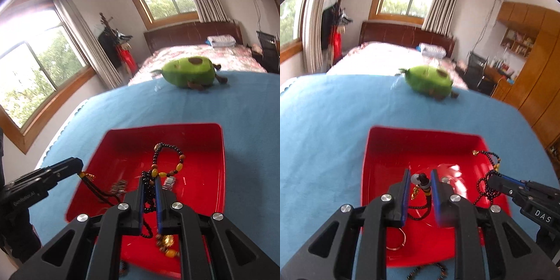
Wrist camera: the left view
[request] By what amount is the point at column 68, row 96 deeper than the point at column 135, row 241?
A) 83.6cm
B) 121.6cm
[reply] B
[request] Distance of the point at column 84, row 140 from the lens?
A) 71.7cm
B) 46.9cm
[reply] B
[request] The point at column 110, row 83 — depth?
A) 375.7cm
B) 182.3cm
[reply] B
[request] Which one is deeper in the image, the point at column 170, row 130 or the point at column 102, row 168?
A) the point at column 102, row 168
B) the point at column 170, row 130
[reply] A
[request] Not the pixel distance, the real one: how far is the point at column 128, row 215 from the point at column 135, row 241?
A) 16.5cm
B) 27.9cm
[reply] A
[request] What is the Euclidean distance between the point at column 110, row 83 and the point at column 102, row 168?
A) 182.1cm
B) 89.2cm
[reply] A
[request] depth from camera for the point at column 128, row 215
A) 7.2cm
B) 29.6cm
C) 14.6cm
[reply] A
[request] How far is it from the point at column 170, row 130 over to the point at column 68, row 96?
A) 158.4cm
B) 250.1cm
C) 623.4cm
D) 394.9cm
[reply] A
